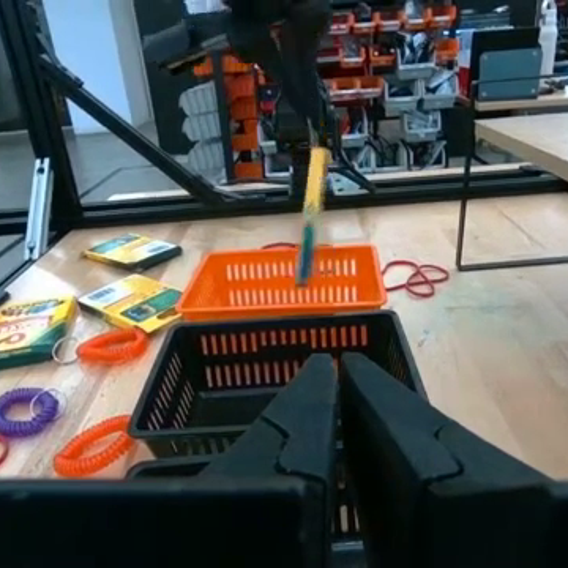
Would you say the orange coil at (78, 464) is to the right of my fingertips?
no

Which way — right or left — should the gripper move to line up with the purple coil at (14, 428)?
left

